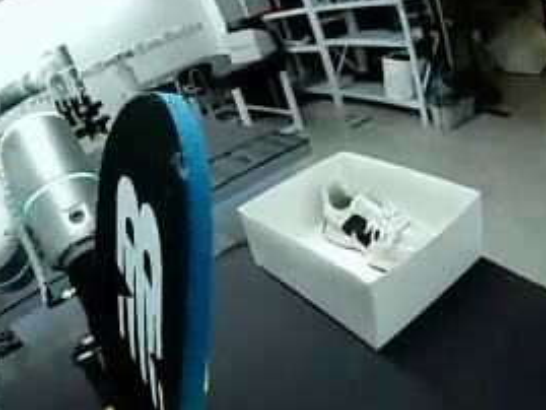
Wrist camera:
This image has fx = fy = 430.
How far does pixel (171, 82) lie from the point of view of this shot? ~145.5 inches
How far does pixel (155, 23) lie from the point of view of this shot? ~178.2 inches
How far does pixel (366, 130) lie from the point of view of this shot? ~142.4 inches
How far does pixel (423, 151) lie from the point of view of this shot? ~119.1 inches
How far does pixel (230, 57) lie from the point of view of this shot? ~158.4 inches
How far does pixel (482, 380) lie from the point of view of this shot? ~21.2 inches
